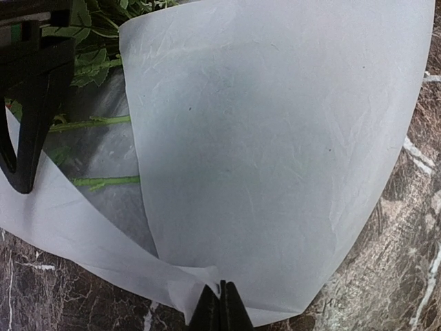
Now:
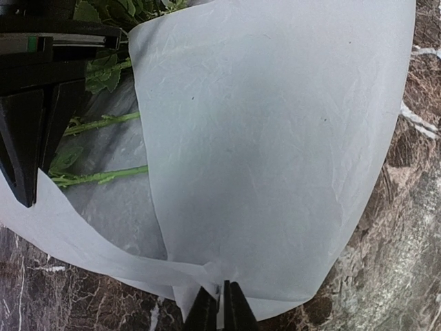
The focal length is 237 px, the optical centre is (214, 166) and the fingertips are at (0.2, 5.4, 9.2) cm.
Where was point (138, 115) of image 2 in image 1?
[128, 119]
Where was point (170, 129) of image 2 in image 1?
[162, 138]
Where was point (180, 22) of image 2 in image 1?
[178, 19]
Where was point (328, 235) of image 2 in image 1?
[321, 261]
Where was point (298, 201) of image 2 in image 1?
[295, 228]
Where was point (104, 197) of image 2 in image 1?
[94, 201]
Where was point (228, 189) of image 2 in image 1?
[222, 209]
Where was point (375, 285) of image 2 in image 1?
[356, 308]
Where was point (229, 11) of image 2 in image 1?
[233, 11]
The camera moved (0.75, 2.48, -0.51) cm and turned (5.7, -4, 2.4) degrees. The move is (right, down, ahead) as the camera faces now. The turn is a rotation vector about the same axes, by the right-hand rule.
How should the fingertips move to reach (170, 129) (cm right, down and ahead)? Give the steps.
Match in image 1: (162, 138)
Lens distortion: small
Corrected for the turn = (162, 138) rotated by (-5.7, 4, -2.4) degrees = (179, 164)
Shift in y = 164 − 129 = 35 px
Pixels from centre = 164 − 166 = -2 px
Depth = (focal length × move down − pixels from centre × move ahead) / shift = (237 × 2.48 − (-2) × (-0.51)) / 35 = (587.76 − 1.02) / 35 = 586.74 / 35 = 16.8 cm
Right of the camera = (x − centre x) × depth / focal length = (170 − 214) × 16.8 / 237 = -3.1 cm
Down from the camera = (y − centre y) × depth / focal length = (129 − 166) × 16.8 / 237 = -2.6 cm
Offset = (right, down, depth) − fingertips = (-3.1, -2.6, 16.8) − (0.2, 5.4, 9.2) = (-3.3, -8.0, 7.6) cm
Between the fingers? no
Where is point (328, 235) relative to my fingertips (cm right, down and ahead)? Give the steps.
Match in image 1: (321, 261)
Lens distortion: too large to triangulate
Depth ≈ 10.9 cm
Right of the camera ≈ 5.9 cm
Down from the camera ≈ 3.6 cm
Offset = (right, down, depth) − fingertips = (5.9, 3.6, 10.9) − (0.2, 5.4, 9.2) = (5.7, -1.8, 1.7) cm
Between the fingers? no
